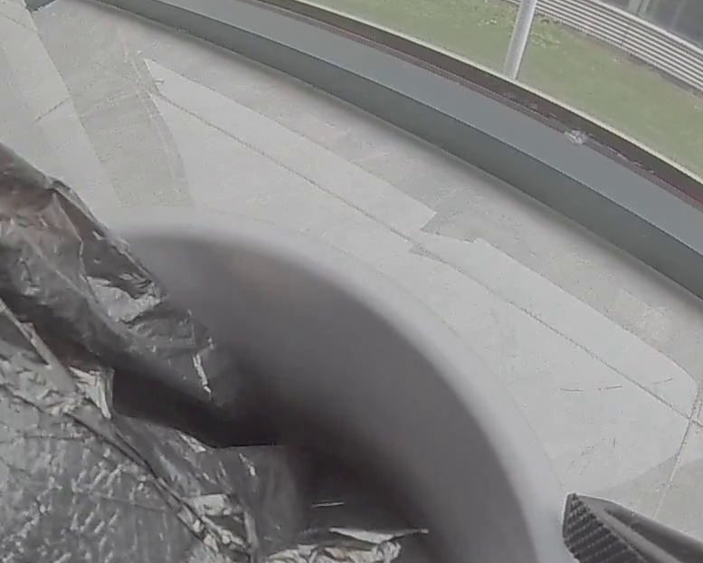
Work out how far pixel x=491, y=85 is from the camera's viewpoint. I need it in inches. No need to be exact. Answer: 18 in.
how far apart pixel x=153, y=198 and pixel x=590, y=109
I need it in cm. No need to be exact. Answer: 45 cm.
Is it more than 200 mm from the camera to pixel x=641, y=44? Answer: Yes.
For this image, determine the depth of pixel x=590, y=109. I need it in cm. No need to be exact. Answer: 42 cm.
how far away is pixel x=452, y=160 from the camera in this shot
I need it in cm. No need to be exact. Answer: 45 cm.
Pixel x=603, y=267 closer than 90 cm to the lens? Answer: Yes.
